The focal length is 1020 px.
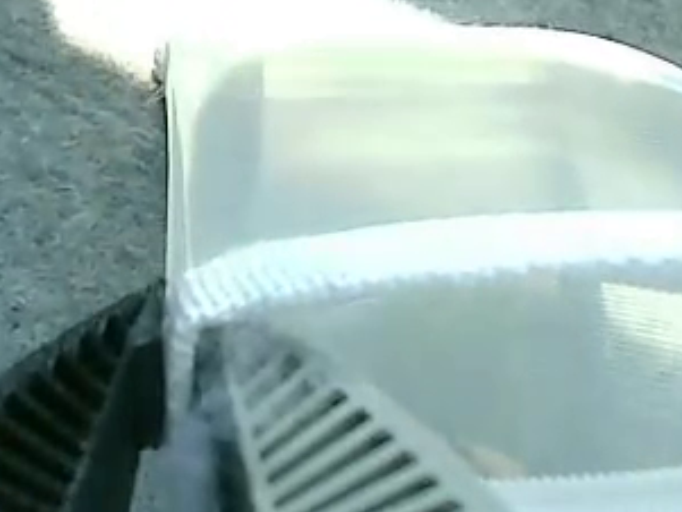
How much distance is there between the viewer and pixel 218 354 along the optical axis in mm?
123

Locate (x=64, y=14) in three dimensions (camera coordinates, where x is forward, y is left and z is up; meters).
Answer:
(0.298, 0.083, 0.073)

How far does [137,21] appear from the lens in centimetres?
30.3

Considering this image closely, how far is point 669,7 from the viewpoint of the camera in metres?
0.342

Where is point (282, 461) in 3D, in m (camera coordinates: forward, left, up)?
(0.105, 0.006, -0.020)

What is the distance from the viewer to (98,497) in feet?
0.348

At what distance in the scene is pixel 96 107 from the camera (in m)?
0.293

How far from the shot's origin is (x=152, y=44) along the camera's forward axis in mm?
302

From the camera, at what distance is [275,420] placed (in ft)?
0.370

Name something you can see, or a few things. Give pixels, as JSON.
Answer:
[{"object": "white mesh pouch", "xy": [508, 275]}]

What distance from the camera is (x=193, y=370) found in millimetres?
124
